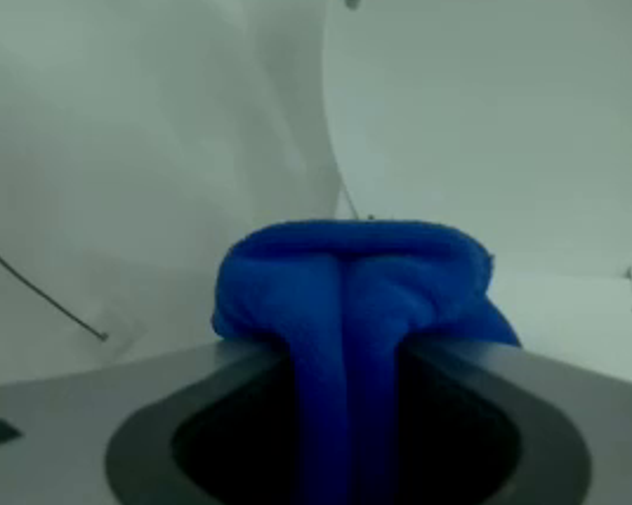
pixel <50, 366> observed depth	21 inches
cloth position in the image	<354, 281>
